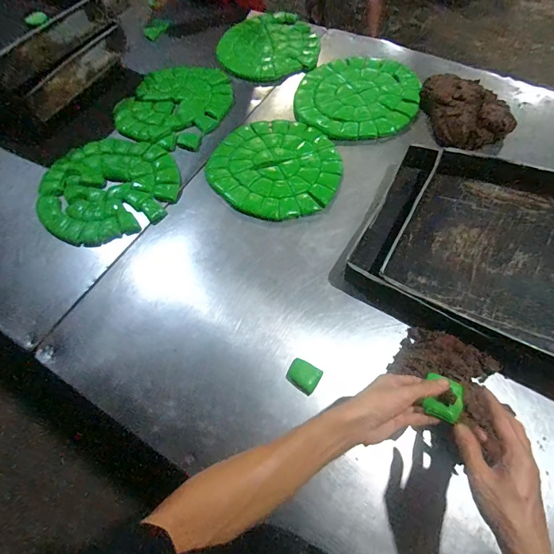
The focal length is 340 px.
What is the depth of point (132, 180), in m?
0.801
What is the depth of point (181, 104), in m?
0.926
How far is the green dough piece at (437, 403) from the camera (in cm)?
45.3
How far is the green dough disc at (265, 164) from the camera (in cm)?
82.1
